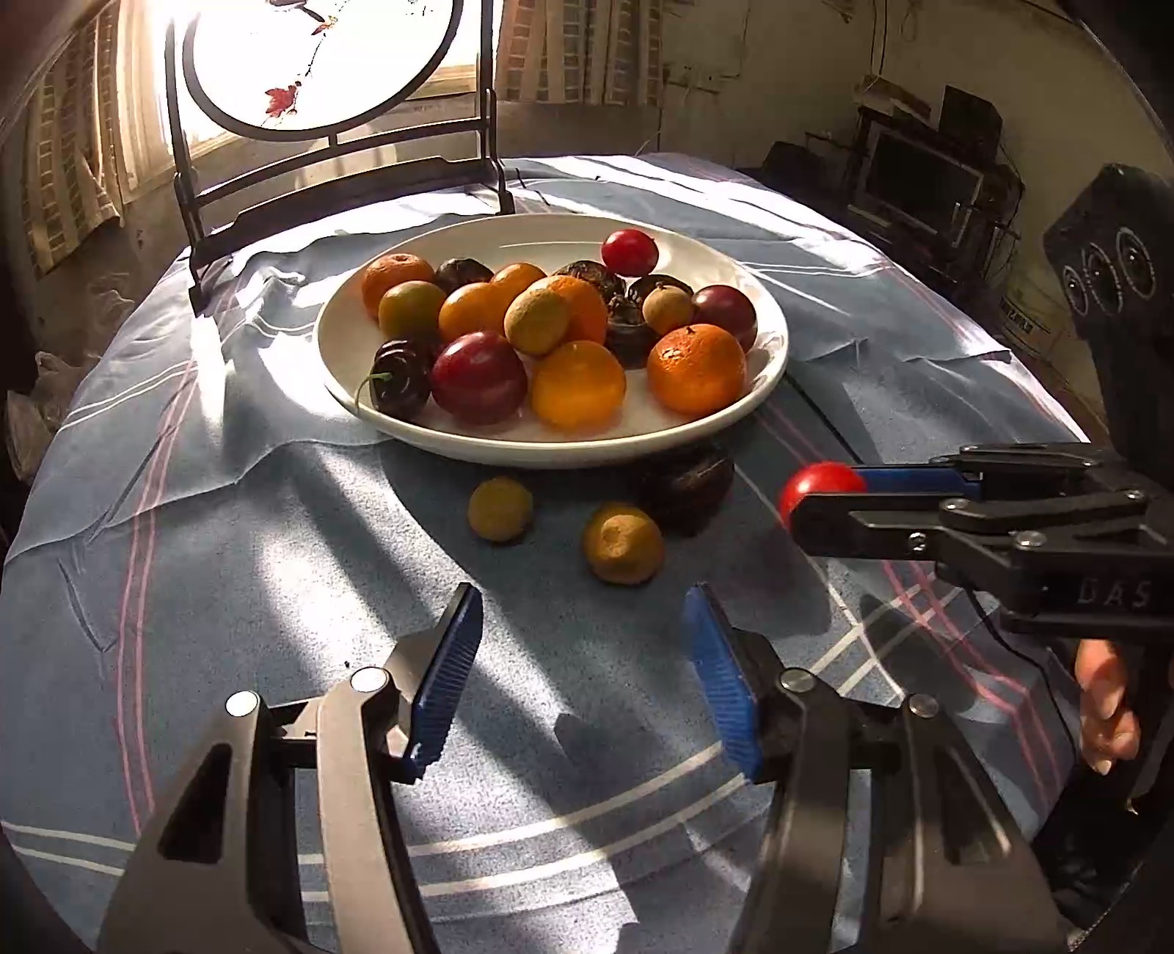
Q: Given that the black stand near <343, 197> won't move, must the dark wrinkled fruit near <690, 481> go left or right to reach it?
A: Left
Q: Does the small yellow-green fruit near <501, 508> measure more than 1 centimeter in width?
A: Yep
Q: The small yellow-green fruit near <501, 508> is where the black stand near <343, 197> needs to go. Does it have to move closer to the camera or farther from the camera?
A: Closer
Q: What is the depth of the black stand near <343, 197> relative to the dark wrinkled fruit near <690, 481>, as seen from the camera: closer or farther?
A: Farther
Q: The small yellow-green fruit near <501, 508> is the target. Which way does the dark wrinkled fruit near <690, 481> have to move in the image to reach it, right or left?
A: Left
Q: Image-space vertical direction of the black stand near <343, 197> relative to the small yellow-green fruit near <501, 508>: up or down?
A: Up
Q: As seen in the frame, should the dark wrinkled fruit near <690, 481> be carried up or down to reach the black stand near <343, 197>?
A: Up
